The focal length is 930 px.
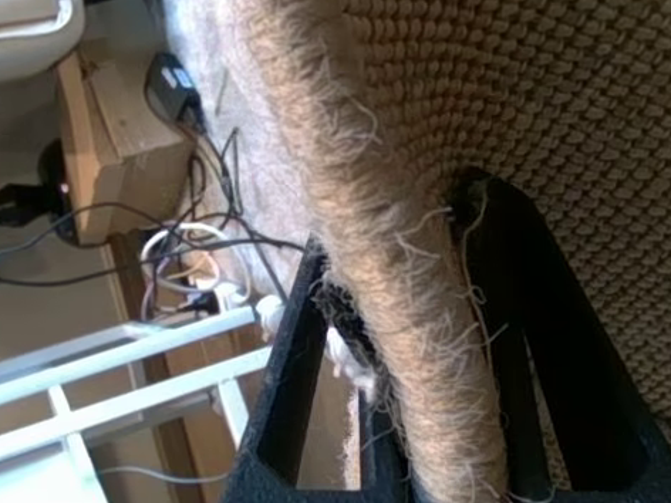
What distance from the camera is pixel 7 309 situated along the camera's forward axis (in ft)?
7.450

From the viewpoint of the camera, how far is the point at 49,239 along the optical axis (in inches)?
87.45

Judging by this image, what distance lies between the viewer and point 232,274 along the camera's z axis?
4.853ft

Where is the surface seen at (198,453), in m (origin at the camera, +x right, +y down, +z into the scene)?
(-0.343, 0.507, 2.312)

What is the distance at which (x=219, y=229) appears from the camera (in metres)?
1.410

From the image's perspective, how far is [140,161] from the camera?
1467 millimetres

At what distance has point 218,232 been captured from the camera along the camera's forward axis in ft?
4.438

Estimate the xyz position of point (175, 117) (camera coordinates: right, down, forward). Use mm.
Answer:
(-248, -207, 1441)

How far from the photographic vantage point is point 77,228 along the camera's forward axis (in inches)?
69.00

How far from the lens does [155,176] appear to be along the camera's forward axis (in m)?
1.517

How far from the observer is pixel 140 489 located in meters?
2.367
